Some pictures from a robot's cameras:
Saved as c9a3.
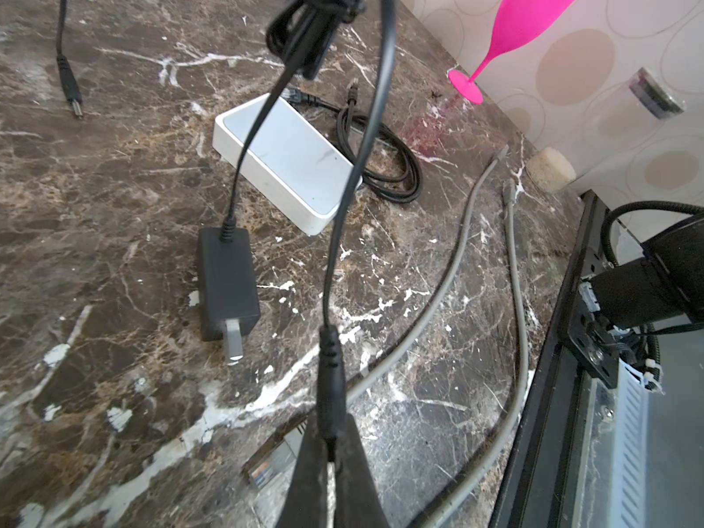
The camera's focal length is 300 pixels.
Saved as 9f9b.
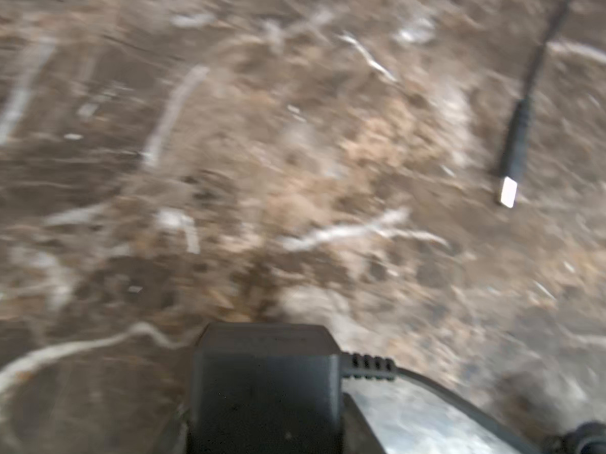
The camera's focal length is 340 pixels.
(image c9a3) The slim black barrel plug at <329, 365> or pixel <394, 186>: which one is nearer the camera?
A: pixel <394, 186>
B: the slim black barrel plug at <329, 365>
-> B
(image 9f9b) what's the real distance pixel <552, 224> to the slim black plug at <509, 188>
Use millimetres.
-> 22mm
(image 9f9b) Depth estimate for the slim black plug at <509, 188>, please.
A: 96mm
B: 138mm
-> B
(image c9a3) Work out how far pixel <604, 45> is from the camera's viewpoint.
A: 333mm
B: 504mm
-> B
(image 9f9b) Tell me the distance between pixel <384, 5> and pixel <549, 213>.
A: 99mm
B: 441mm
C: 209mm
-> A
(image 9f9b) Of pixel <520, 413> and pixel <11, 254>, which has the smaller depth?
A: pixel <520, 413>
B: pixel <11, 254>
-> B
